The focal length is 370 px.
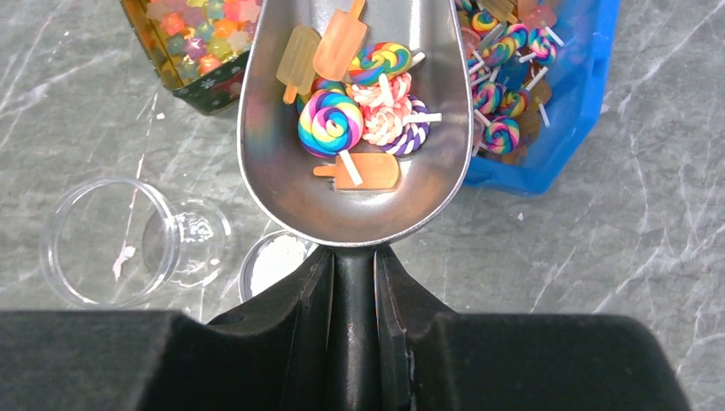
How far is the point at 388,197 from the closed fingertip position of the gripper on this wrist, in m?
0.026

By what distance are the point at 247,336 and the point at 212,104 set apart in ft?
1.051

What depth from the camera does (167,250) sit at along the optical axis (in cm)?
32.5

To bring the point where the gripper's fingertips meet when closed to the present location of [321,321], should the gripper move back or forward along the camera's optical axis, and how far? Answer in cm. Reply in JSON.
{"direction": "back", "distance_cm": 5.5}

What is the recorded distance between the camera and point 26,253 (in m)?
0.330

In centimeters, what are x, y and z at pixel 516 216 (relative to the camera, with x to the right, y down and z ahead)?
(12.6, 1.0, 31.6)

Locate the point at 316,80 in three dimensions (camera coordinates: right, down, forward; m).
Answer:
(-0.022, -0.052, 0.157)

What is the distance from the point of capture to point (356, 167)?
155mm

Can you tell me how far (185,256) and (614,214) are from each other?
0.371 metres

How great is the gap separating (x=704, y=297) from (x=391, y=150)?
1.055 ft

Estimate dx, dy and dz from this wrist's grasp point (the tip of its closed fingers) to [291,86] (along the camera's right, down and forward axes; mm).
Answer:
(-26, -66, 1)

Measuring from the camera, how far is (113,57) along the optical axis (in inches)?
13.64

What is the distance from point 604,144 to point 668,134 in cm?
5.6

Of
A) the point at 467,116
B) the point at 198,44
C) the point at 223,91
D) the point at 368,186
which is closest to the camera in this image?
the point at 467,116

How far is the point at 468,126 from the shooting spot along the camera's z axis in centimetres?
12.9

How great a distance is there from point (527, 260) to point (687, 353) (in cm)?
14.6

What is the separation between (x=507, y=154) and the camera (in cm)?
27.2

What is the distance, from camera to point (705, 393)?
0.295m

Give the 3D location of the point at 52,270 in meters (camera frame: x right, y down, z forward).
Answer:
(-0.282, 0.059, 0.327)

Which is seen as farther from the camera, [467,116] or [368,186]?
[368,186]

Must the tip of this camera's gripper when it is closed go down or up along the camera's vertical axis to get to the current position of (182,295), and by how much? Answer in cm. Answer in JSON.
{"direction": "down", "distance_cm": 6.1}

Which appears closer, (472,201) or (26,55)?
(472,201)

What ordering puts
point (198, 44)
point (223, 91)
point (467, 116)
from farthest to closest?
1. point (198, 44)
2. point (223, 91)
3. point (467, 116)

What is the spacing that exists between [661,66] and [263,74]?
1.178 feet

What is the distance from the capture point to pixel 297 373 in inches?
2.58

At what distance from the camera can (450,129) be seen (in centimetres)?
14.1

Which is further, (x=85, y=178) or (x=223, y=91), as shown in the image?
(x=85, y=178)
